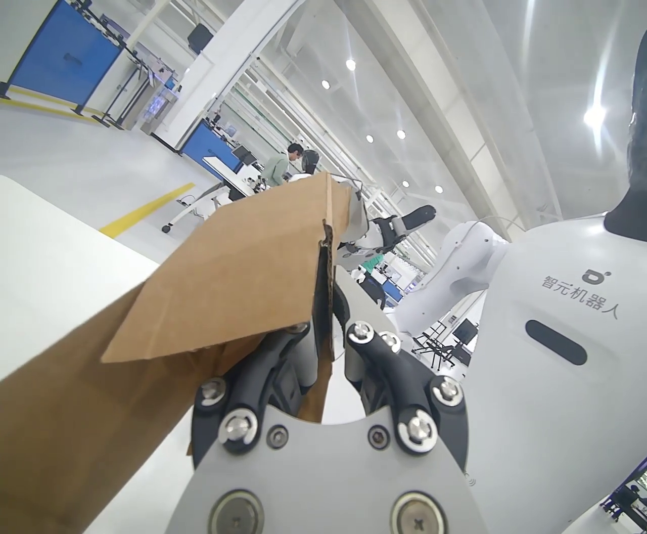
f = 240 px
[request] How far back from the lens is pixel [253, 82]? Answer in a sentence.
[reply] Pixel [253, 82] has a depth from the camera of 557.6 cm.
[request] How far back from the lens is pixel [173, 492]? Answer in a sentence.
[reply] Pixel [173, 492] has a depth from the camera of 24.8 cm.
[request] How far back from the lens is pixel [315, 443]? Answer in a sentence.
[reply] Pixel [315, 443] has a depth from the camera of 6.0 cm.
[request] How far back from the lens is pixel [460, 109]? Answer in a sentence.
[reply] Pixel [460, 109] has a depth from the camera of 475.3 cm.
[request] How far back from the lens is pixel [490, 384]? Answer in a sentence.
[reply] Pixel [490, 384] has a depth from the camera of 30.8 cm.
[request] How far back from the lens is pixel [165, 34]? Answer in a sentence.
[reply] Pixel [165, 34] has a depth from the camera of 463.5 cm.
